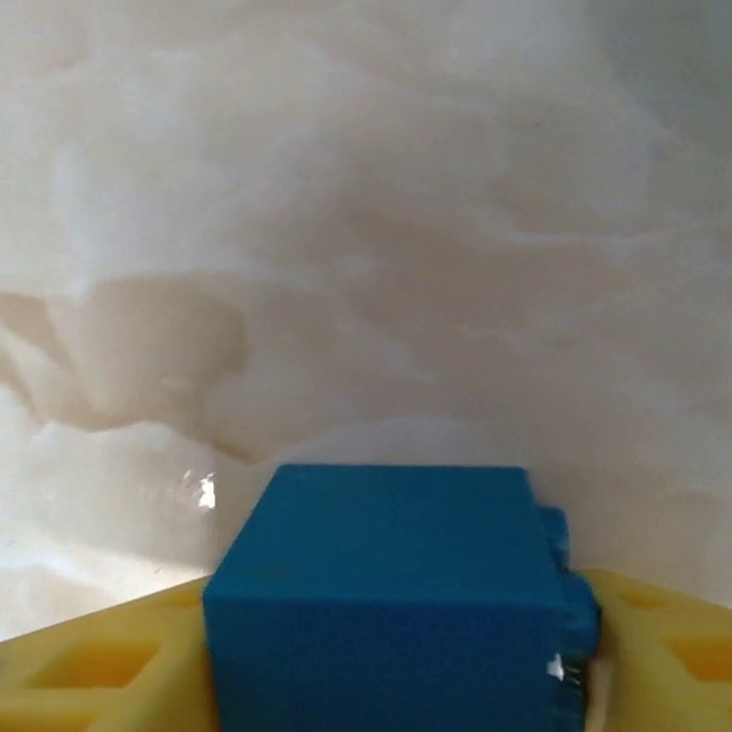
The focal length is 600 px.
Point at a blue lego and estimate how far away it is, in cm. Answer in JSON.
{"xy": [382, 598], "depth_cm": 6.6}
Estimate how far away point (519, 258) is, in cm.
8.2
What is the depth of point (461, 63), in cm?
7.6
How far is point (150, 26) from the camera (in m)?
0.077
